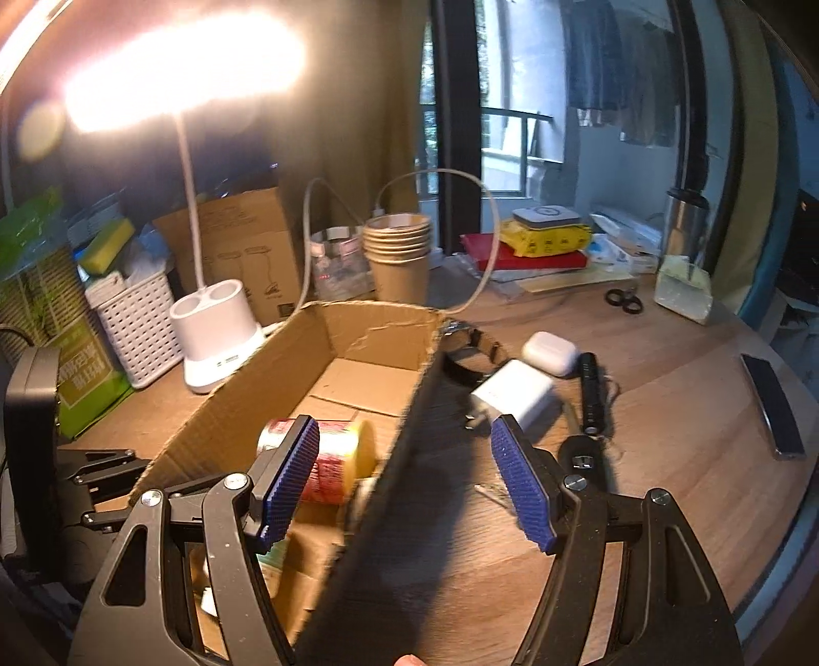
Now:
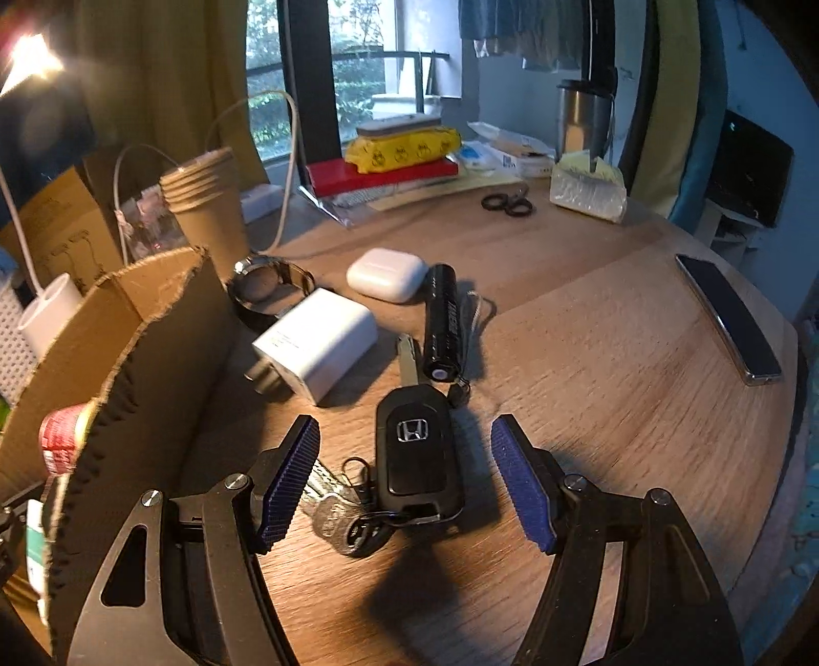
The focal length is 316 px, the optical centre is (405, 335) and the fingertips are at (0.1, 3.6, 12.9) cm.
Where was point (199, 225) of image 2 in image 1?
[397, 278]
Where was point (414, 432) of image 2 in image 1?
[585, 463]
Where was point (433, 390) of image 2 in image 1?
[591, 439]
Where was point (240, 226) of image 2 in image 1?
[426, 286]
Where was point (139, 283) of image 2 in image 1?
[347, 318]
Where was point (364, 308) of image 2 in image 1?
[549, 380]
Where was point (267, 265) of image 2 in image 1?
[464, 329]
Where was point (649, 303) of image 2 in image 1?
[718, 392]
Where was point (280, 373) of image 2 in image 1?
[490, 416]
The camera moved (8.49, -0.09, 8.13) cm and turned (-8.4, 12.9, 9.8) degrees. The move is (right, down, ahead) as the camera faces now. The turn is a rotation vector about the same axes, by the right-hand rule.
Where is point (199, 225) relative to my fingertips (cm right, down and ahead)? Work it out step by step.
Match in image 1: (397, 278)
Lens distortion: too large to triangulate
Estimated depth: about 21.7 cm
Right of the camera: about -17.6 cm
Down from the camera: about -9.4 cm
From the fingertips = (right, down, depth) - fingertips = (-17.6, -9.4, 21.7) - (0.1, 3.6, 12.9) = (-17.7, -13.0, 8.8) cm
Would the fingertips close on that exact spot? no
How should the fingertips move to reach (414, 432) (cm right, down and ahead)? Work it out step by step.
Match in image 1: (585, 463)
Lens distortion: too large to triangulate
Estimated depth: about 12.9 cm
Right of the camera = (x - centre x) * depth / focal length = (414 - 405) * 12.9 / 316 = 0.4 cm
Down from the camera = (y - centre y) * depth / focal length = (432 - 335) * 12.9 / 316 = 4.0 cm
From the fingertips = (right, down, depth) - fingertips = (0.4, 4.0, 12.9) - (0.1, 3.6, 12.9) = (0.3, 0.4, 0.0) cm
Would the fingertips close on that exact spot? yes
